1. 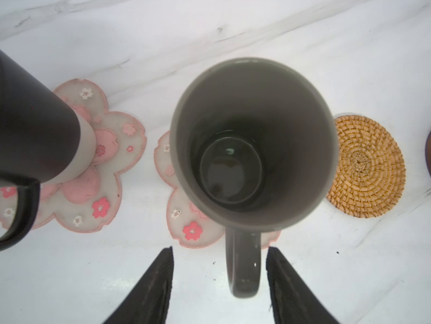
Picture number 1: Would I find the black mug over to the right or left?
Left
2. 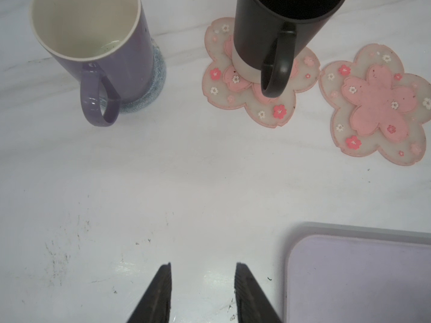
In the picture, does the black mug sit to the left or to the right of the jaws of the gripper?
Right
